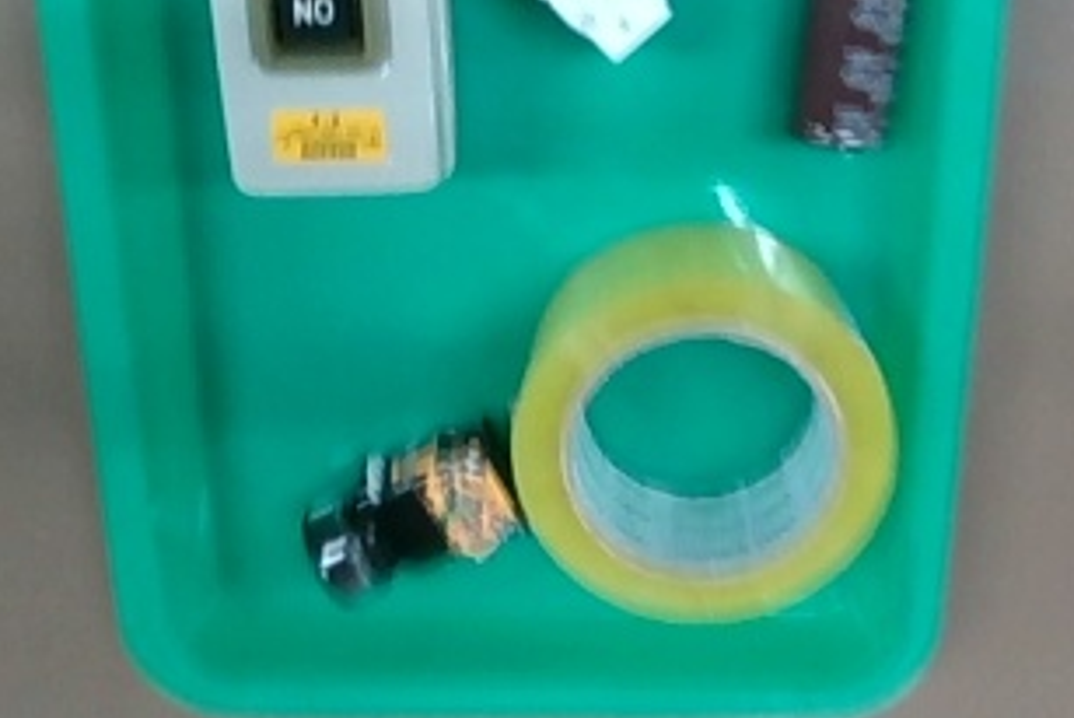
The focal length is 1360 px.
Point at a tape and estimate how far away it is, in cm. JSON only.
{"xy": [729, 555], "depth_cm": 41.4}
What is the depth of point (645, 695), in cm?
45.3
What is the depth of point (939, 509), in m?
0.422
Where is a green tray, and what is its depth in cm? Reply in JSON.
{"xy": [264, 337], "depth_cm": 43.2}
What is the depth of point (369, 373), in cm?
43.6
